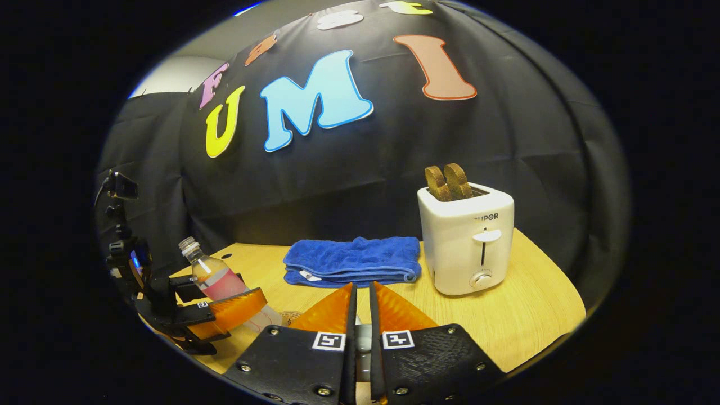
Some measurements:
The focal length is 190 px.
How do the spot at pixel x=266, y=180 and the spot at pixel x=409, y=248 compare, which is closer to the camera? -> The spot at pixel x=409, y=248, by the look of it.
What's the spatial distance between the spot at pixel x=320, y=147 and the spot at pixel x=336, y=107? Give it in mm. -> I get 128 mm.
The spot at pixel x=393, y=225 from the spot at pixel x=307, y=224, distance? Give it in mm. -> 252 mm
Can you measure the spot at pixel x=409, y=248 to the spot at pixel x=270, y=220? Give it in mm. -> Straight line: 450 mm.
